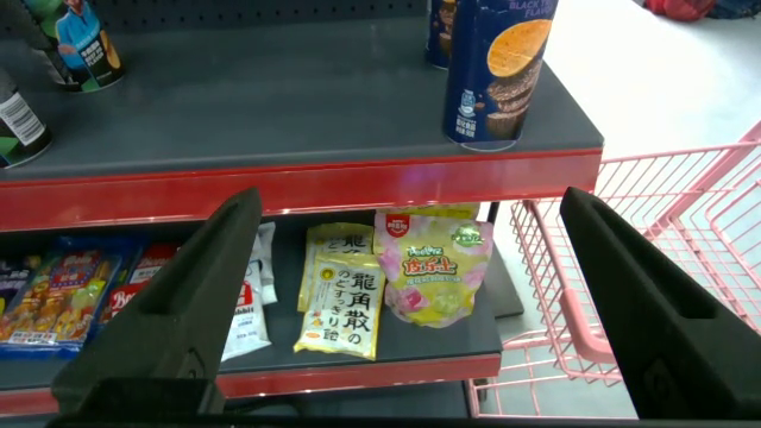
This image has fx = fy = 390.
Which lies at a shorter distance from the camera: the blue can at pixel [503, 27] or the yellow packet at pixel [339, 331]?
The blue can.

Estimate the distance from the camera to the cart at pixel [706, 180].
24.6 inches.

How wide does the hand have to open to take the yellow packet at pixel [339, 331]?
4.5 inches.

